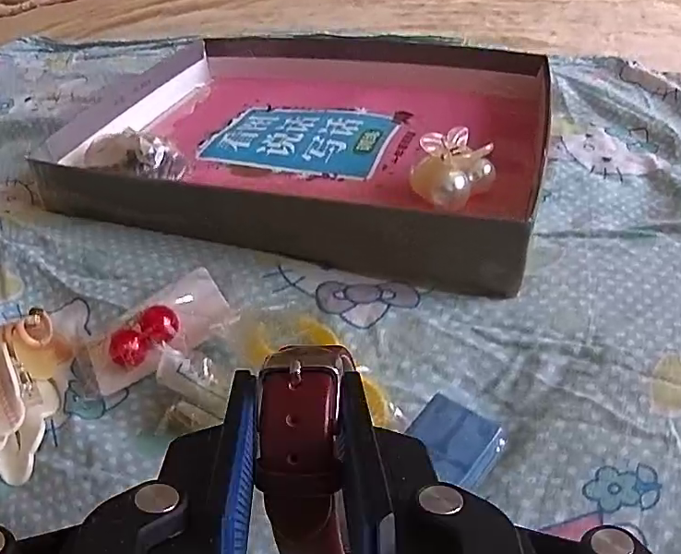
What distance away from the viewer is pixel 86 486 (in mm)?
199

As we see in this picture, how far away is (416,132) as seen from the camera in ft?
1.203

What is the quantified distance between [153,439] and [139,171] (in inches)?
6.65

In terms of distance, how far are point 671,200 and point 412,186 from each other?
0.157 meters

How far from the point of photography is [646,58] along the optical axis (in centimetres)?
47.6

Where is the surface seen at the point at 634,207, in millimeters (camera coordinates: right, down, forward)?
(170, -38, 295)

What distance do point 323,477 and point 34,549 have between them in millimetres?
55

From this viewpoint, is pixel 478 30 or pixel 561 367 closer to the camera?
pixel 561 367

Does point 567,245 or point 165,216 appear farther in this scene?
point 165,216

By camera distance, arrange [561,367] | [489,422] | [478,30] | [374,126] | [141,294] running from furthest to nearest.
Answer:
[478,30], [374,126], [141,294], [561,367], [489,422]

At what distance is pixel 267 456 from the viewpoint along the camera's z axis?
0.104m

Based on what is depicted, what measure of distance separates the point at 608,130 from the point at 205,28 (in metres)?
0.464

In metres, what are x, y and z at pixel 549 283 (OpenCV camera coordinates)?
(0.099, 0.004, 0.256)

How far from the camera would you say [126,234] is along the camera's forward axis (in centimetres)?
30.4

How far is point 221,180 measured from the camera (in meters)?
0.339

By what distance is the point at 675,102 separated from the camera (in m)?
0.384

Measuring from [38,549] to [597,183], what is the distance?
1.072 feet

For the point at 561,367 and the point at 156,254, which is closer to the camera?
the point at 561,367

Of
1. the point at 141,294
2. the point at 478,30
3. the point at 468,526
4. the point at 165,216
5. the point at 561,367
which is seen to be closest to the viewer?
the point at 468,526

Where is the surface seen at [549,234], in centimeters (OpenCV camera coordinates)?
(11.0, -2.1, 28.3)

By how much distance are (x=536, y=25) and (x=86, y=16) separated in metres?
0.678

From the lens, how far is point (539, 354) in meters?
0.228

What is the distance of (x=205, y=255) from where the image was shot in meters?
0.285
